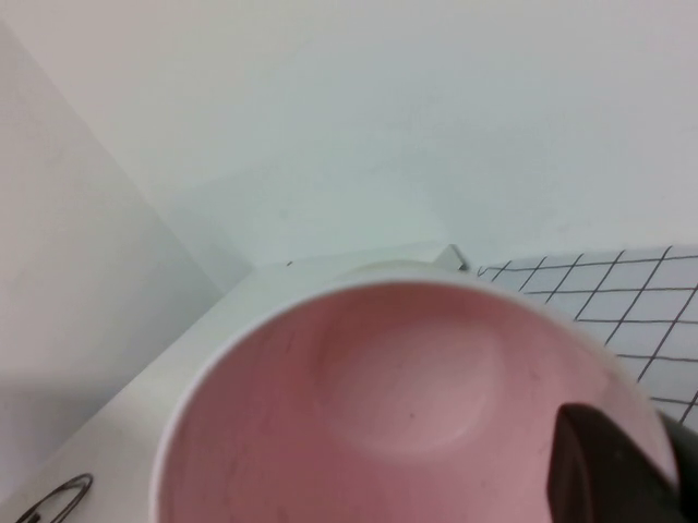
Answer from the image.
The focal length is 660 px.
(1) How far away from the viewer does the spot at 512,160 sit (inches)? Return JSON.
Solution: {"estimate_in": 24.0}
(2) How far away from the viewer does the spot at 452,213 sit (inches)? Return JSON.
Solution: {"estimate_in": 27.5}
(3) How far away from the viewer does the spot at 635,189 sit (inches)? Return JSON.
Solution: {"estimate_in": 22.1}
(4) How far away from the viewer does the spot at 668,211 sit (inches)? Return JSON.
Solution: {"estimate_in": 21.9}
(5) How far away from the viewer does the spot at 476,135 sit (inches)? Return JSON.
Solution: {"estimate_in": 24.1}
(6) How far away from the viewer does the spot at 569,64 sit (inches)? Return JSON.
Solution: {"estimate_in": 20.3}
